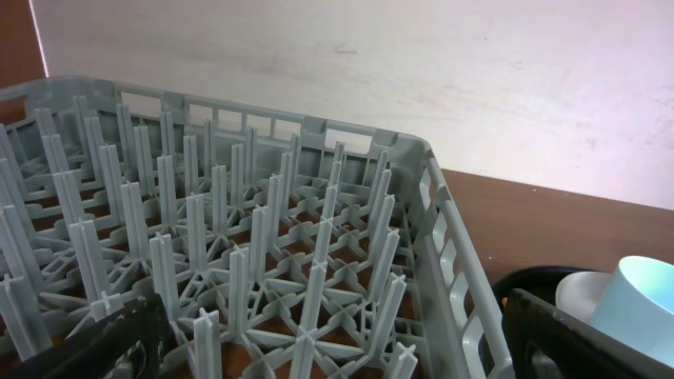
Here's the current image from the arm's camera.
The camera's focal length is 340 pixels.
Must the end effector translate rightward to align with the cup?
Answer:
Yep.
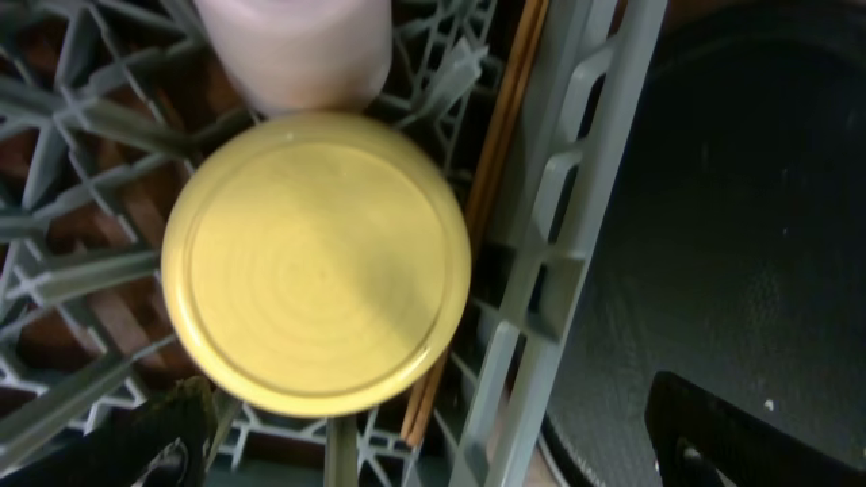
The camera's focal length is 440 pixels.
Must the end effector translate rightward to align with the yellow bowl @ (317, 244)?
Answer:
Nope.
